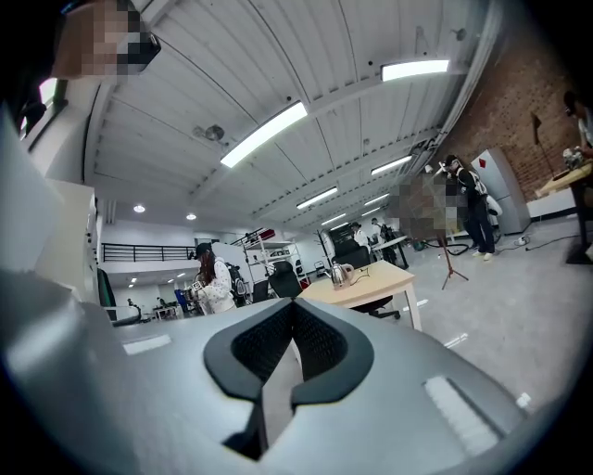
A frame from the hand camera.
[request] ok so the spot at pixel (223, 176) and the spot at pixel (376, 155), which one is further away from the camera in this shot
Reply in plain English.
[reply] Probably the spot at pixel (376, 155).
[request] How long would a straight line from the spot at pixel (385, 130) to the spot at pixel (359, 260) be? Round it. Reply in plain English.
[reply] They're about 2.0 m apart.
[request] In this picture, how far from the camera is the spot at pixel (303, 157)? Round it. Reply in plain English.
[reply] That's 1.8 m.
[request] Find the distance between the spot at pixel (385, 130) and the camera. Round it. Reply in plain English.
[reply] That's 1.6 m.
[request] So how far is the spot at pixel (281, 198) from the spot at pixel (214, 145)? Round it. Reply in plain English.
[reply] About 1.7 m apart.
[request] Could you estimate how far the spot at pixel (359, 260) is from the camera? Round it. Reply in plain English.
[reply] Roughly 1.3 m from the viewpoint.
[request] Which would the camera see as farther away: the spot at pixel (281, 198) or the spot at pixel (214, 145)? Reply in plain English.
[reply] It would be the spot at pixel (281, 198).
